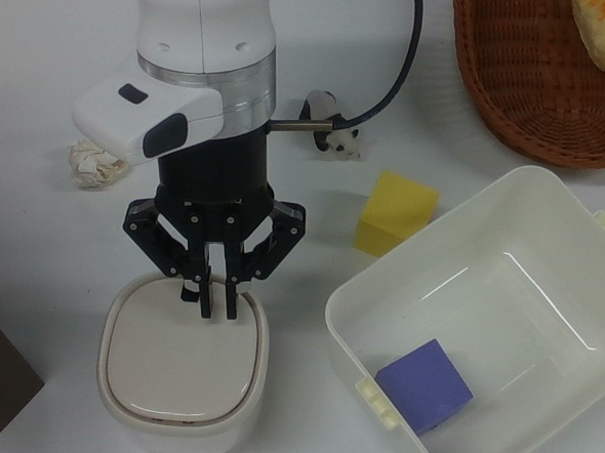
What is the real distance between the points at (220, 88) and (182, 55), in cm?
3.1
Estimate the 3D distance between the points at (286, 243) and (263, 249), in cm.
3.5
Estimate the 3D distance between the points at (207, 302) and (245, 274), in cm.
4.0
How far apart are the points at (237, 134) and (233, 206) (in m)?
0.064
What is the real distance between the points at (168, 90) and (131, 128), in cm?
3.4
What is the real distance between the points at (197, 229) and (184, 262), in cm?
4.6
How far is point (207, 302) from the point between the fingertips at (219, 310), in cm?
2.0
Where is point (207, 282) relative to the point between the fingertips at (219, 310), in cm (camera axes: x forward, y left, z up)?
-2.2, 0.8, 2.3
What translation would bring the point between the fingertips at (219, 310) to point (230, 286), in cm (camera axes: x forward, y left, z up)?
-3.0, -1.0, 2.1
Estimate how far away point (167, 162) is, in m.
0.600
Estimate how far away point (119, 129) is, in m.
0.533
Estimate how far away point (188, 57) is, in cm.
53.6
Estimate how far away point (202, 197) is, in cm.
60.3
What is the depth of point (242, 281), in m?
0.686
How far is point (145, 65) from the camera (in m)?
0.559
